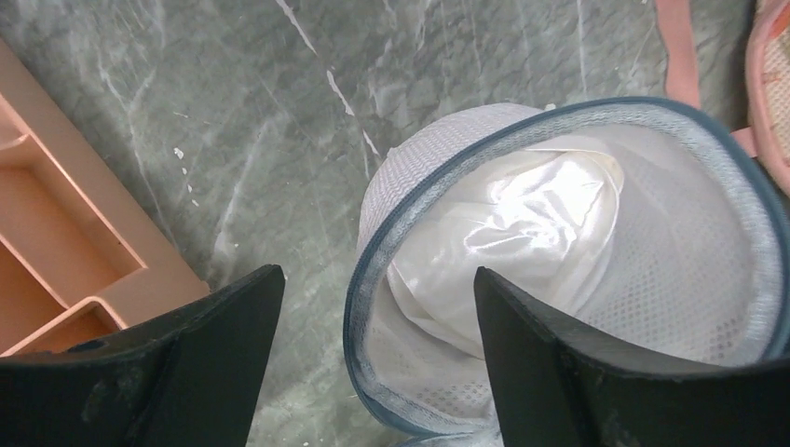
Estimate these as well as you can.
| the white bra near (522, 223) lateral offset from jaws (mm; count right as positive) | +79 |
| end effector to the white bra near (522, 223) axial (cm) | 6.7 |
